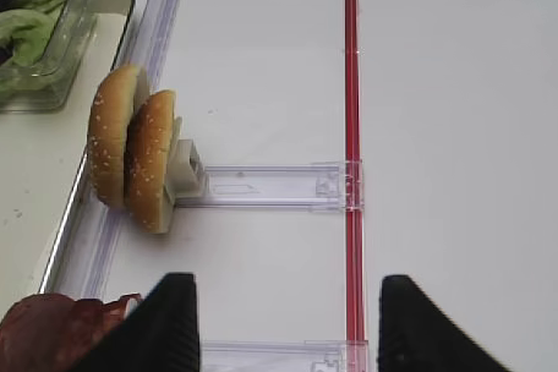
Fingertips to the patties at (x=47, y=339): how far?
Approximately 0.226 meters.
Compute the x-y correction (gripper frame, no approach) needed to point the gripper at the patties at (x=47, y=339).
0.120 meters to the left, 0.122 meters down.
